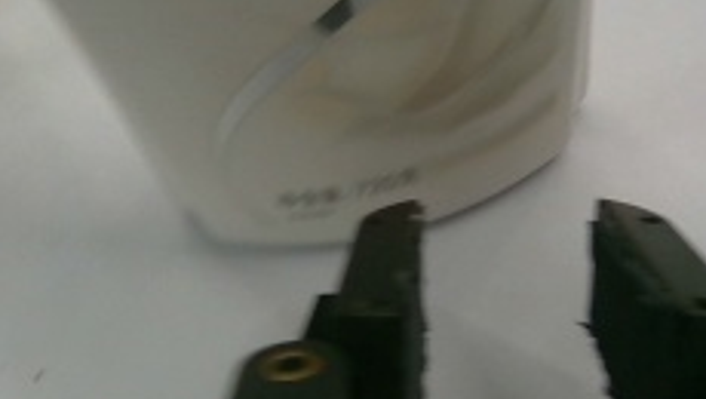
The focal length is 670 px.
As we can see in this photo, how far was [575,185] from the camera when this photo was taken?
0.16 m

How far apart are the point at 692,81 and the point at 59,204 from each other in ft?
0.55

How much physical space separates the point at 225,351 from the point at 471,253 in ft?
0.19

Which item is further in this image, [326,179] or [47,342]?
[47,342]

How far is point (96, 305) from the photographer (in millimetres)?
164

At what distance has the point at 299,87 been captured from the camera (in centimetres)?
11.8

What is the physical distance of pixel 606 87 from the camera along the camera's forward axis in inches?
6.66

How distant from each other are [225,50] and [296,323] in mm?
67

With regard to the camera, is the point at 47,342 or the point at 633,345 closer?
the point at 633,345

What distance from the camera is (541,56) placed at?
126 millimetres

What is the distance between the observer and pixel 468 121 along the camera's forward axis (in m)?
0.13

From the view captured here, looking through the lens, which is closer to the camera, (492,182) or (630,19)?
(492,182)

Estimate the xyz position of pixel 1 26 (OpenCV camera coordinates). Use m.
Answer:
(-0.106, -0.053, 0.222)

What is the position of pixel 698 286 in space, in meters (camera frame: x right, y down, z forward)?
(0.041, 0.010, 0.073)

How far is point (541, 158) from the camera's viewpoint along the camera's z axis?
14.9 cm

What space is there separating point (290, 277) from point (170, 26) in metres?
0.07

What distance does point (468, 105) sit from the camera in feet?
0.42

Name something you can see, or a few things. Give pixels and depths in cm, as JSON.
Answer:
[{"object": "white bottle", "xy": [388, 35], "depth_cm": 11.2}]
